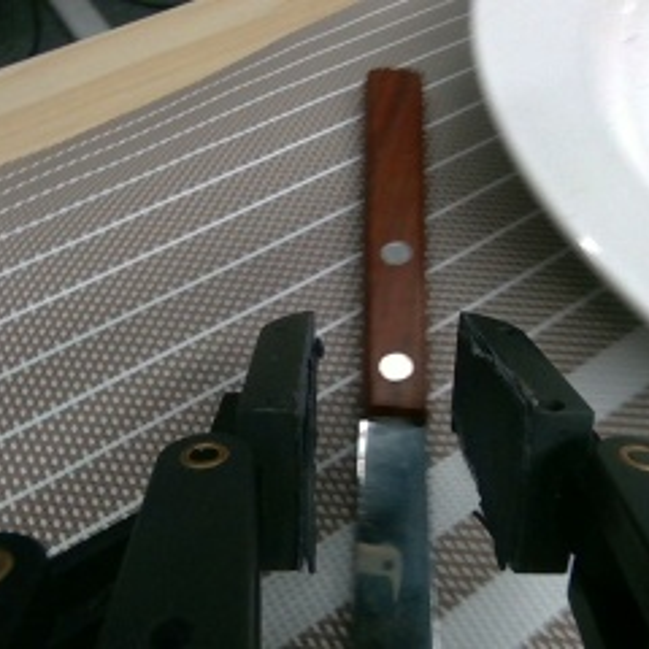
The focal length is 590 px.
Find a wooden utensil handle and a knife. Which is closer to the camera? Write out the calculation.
Wooden utensil handle: pixel (396, 185), depth ≈ 13.8 cm
Knife: pixel (393, 555), depth ≈ 10.8 cm
Depths: 10.8 < 13.8
Answer: knife
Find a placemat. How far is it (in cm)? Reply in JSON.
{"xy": [71, 282], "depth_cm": 13.4}
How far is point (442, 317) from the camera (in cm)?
12.7
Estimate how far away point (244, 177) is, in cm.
15.0
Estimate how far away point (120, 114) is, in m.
0.188
